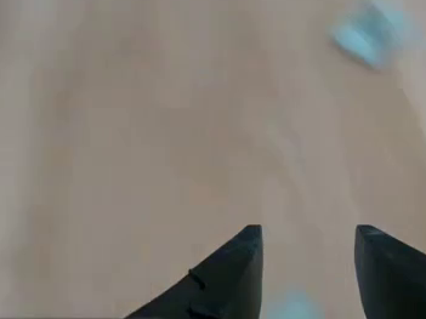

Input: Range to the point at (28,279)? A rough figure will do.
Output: Depth: 7 inches.
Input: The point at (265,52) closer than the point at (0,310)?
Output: Nope
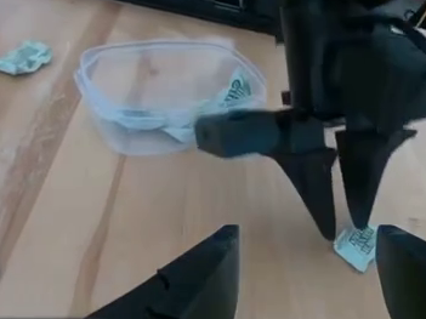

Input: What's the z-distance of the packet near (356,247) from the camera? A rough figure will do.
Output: 11 inches, roughly.
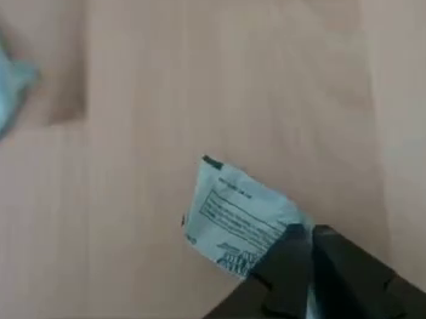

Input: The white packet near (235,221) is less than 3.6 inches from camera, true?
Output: Nope
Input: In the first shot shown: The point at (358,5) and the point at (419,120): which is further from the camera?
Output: the point at (358,5)
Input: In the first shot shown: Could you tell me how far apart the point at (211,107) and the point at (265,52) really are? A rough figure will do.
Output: That's roughly 2 inches.
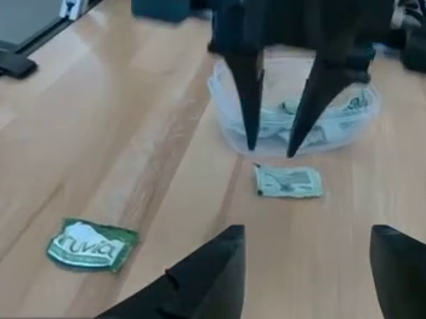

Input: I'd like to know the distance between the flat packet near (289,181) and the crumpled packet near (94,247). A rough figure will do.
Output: Roughly 6 inches in a straight line.
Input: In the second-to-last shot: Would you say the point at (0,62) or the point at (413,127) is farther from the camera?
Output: Farther: the point at (0,62)
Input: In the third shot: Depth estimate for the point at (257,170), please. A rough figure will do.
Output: Looks like 5 inches.
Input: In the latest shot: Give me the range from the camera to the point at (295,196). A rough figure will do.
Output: Around 12 inches.
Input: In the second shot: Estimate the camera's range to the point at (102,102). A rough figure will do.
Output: It's roughly 12 inches from the lens.
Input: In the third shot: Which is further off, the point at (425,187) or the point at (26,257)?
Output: Farther: the point at (26,257)
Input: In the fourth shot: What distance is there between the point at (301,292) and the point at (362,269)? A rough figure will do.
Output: About 2 inches apart.
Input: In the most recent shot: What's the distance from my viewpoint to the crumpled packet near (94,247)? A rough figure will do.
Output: The crumpled packet near (94,247) sits about 10 inches away.
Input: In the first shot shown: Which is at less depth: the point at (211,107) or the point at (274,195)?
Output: That's the point at (274,195).
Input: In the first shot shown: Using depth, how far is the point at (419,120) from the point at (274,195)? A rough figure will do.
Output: Close to 4 inches.
